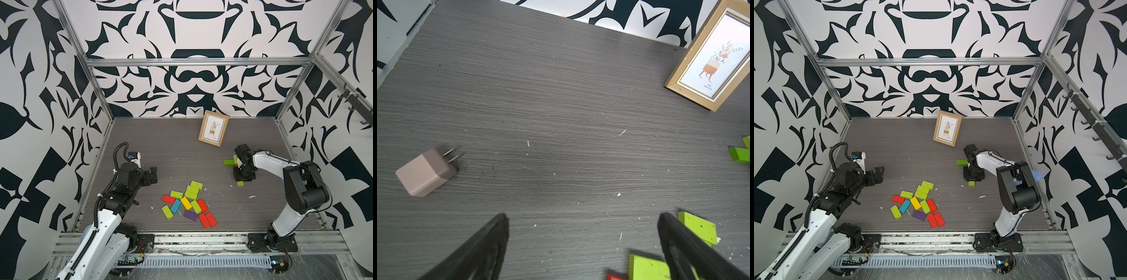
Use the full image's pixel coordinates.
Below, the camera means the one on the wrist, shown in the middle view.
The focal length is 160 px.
### Give the distance from the end effector fingertips to the pinkish charger plug at [425, 173]. Report lengths in millimetres.
222 millimetres

